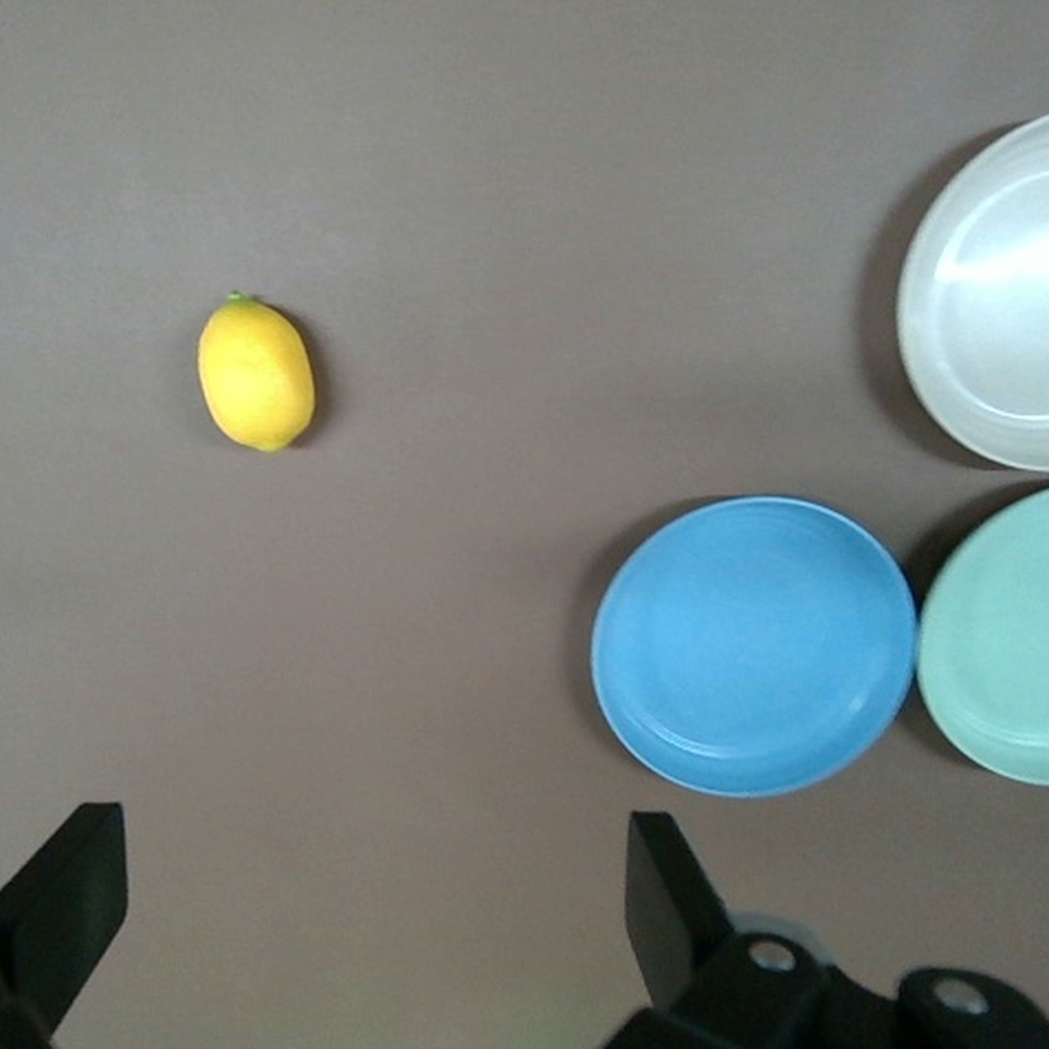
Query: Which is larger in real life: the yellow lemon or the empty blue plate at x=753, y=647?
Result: The empty blue plate.
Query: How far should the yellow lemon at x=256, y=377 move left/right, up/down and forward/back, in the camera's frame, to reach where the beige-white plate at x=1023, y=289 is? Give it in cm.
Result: Right: 43.9 centimeters, up: 5.5 centimeters, forward: 1.8 centimeters.
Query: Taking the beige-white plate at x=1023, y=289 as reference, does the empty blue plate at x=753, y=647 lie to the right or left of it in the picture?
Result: Left.
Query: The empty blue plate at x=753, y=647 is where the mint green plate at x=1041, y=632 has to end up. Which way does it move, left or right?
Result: Left.
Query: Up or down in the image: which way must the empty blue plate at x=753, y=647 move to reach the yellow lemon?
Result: Up.
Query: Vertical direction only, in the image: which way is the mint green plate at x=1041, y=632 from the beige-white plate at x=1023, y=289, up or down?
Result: Down.
